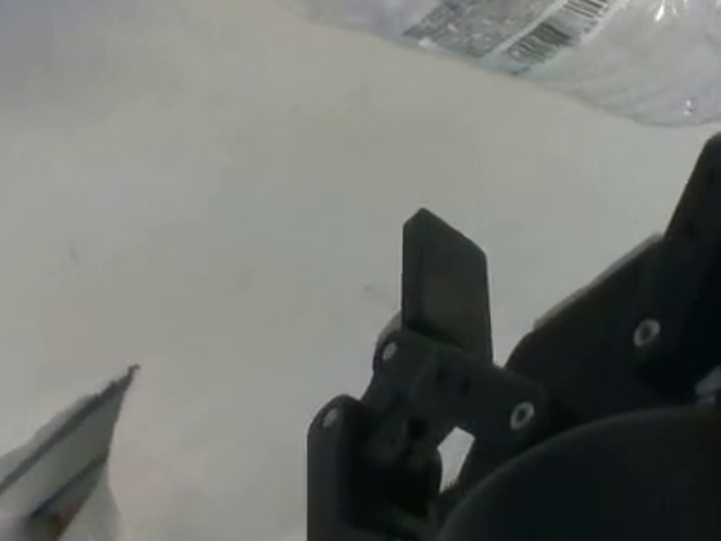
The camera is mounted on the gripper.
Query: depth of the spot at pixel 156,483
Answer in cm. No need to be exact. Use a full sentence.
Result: The photo places the spot at pixel 156,483 at a depth of 62 cm.
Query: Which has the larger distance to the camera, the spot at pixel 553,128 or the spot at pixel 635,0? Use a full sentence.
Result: In terms of distance to the camera, between the spot at pixel 553,128 and the spot at pixel 635,0 the larger belongs to the spot at pixel 553,128.
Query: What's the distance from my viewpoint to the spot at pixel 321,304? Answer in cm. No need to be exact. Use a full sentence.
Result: In this image, the depth of the spot at pixel 321,304 is roughly 50 cm.
